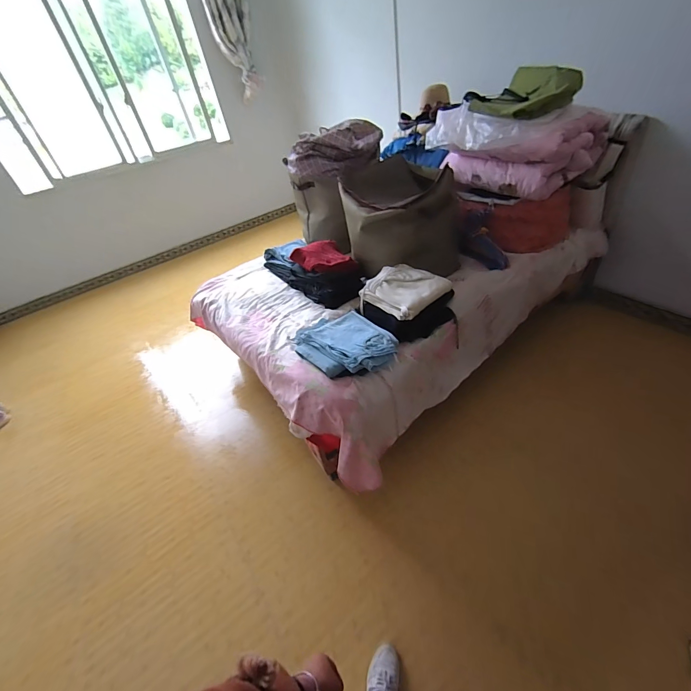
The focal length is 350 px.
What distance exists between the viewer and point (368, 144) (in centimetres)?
182.0

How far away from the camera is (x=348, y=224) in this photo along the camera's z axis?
163.9 centimetres

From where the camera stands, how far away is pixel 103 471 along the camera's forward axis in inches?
73.97

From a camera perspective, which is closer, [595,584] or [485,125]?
[595,584]

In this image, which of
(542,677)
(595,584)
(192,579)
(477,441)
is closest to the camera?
(542,677)

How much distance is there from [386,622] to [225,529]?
75.2cm

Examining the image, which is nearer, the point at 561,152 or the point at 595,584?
the point at 595,584

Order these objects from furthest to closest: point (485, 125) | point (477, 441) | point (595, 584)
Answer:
point (477, 441) > point (485, 125) > point (595, 584)

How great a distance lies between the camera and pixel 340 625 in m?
1.19

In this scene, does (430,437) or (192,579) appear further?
(430,437)

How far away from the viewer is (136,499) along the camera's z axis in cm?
175.0

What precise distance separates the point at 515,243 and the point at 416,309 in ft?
2.81

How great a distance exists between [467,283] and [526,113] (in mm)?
728

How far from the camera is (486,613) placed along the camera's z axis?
1.16m

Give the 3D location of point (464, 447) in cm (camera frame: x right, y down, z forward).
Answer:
(60.0, 51.5, 176.7)

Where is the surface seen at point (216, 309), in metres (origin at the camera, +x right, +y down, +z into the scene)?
(-0.678, -0.189, 1.839)

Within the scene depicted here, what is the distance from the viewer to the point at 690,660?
102.1 cm

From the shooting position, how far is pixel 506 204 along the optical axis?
1719 mm

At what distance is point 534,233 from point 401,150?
1004mm

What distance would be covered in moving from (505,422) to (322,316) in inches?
43.72

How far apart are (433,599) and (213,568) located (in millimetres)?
863

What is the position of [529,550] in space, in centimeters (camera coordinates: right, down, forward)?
(69.3, 77.3, 131.8)

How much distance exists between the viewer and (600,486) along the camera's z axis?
1500 mm
